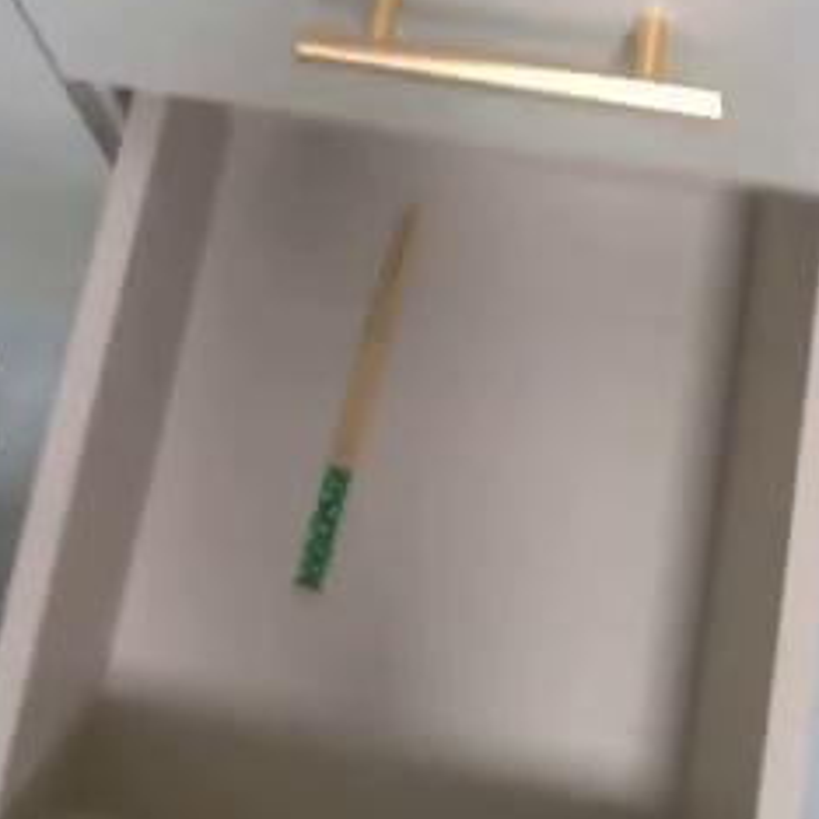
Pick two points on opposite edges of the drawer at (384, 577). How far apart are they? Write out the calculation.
Real size ≈ 36.8 cm
Edge pixels: (28, 520), (816, 648)
Apparent size = √((816 − 28)² + (648 − 520)²) = 798 px
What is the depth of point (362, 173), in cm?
69.8
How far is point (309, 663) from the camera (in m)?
0.650
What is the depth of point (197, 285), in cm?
67.6
